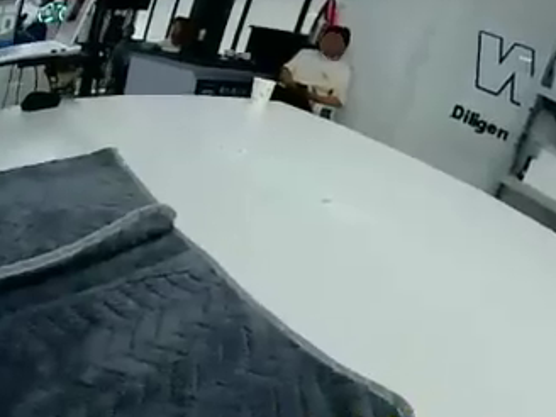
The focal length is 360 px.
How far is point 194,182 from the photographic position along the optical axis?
1.461ft

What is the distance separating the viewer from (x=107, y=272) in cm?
24.7

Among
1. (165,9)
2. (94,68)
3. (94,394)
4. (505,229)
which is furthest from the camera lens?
(165,9)

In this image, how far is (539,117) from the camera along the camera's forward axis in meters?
1.927

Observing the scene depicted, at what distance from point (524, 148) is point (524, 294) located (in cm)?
219.2

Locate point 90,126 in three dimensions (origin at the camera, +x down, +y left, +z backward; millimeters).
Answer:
(-159, 351, -587)

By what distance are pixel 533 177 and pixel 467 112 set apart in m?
0.824

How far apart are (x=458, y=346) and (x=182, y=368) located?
21.9 cm

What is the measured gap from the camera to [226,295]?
0.254 metres

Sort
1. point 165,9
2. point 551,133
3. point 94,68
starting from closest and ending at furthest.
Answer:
point 94,68 < point 551,133 < point 165,9

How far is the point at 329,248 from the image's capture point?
36.5cm

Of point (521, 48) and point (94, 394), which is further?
point (521, 48)

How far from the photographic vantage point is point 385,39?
2.516 m

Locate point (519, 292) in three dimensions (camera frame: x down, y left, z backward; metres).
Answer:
(0.101, -0.302, -0.369)

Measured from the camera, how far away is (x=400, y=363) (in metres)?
0.229

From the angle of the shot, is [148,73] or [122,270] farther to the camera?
[148,73]

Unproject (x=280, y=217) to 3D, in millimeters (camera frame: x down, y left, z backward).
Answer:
(10, -3, -406)

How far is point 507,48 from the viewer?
202.1 cm

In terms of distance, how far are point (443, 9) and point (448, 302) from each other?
8.859 ft

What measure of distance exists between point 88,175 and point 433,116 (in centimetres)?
259.7

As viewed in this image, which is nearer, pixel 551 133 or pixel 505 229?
pixel 505 229

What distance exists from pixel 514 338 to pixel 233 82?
2506 millimetres

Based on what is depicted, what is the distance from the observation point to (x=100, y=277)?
24.1 cm
